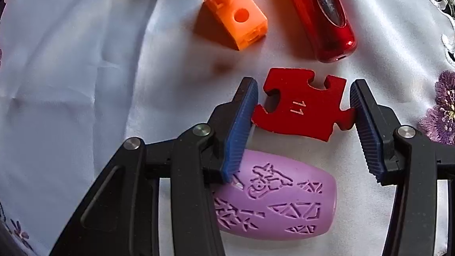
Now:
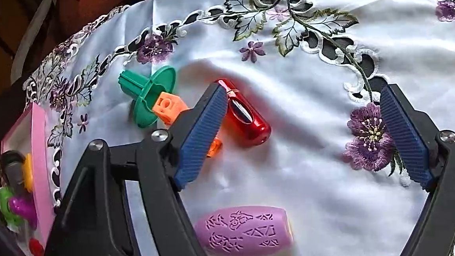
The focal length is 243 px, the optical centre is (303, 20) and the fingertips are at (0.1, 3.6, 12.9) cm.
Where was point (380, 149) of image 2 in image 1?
[453, 132]
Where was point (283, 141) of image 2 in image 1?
[363, 71]
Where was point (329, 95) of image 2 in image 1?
[425, 40]
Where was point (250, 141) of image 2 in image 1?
[325, 52]
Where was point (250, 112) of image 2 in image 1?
[339, 11]
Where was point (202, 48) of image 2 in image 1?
out of view
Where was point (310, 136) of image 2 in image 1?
[395, 81]
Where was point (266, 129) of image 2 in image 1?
[352, 46]
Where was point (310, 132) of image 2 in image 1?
[396, 76]
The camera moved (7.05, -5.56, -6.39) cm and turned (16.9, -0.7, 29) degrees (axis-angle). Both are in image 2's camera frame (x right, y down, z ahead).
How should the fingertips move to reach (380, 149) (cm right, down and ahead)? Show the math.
Same point in image 1: (453, 132)
Lens distortion: too large to triangulate
Depth by eye ~ 17.0 cm
Right of the camera ~ 6.3 cm
Down from the camera ~ 10.5 cm
Offset = (right, down, depth) - fingertips = (6.3, 10.5, 17.0) - (0.1, 3.6, 12.9) = (6.2, 6.9, 4.1) cm
Would the fingertips close on that exact spot? no
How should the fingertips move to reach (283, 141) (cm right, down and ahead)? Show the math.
Same point in image 1: (363, 71)
Lens distortion: large, but it has little effect on this depth
With the camera's turn undone = (363, 71) rotated by (-16.9, 0.7, -29) degrees = (409, 108)
Parallax in x = 409 - 283 = 126 px
Pixels from centre = 409 - 303 = 106 px
Depth = (focal length * move right - pixels from centre * move ahead) / parallax = (243 * 7.05 - 106 * (-6.39)) / 126 = (1713.15 - (-677.34)) / 126 = 2390.49 / 126 = 19.0 cm
Right of the camera ~ -1.7 cm
Down from the camera ~ 10.3 cm
Offset = (right, down, depth) - fingertips = (-1.7, 10.3, 19.0) - (0.1, 3.6, 12.9) = (-1.8, 6.7, 6.1) cm
Would the fingertips close on that exact spot? no
